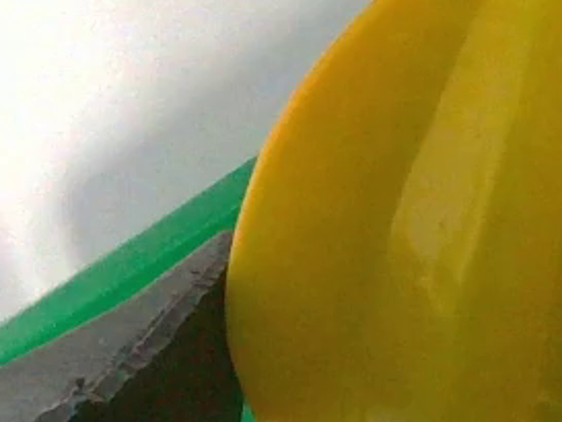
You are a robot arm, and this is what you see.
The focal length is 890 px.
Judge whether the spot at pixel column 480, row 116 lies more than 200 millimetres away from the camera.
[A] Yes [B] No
[B]
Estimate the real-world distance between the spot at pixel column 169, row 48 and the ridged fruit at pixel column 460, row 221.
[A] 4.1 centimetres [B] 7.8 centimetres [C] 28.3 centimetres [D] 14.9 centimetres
[C]
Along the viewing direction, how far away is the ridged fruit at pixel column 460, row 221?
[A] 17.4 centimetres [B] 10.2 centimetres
[B]
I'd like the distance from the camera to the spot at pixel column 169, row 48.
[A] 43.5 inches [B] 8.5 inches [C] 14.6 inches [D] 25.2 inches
[C]
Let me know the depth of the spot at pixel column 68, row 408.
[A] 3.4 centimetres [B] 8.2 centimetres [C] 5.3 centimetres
[B]
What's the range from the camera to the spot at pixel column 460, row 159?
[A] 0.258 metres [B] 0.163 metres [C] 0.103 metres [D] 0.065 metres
[C]
